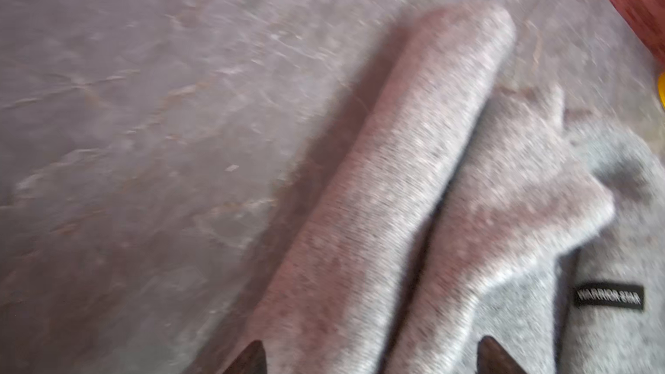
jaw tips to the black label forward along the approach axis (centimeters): 9.4
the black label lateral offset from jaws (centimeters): right 17.4
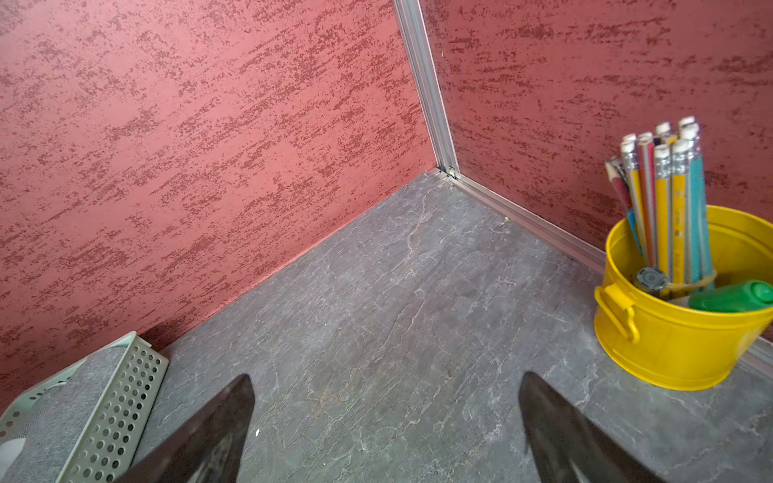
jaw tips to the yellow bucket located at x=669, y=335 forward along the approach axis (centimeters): 7.9
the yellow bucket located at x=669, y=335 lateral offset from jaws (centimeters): right 19.9
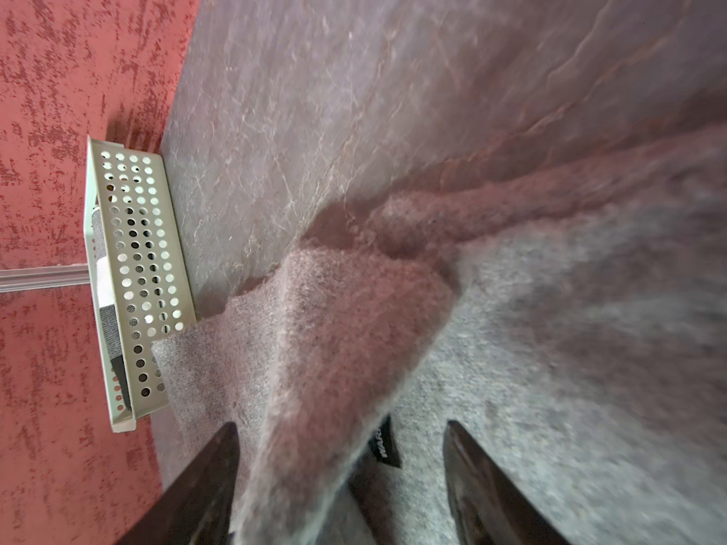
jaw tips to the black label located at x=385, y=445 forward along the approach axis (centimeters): 5.2
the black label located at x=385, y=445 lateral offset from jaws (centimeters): right 2.7
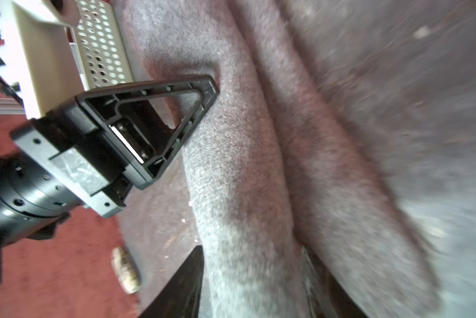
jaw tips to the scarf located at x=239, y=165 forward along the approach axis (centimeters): 4.3
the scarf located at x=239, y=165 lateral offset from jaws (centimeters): left 0.7
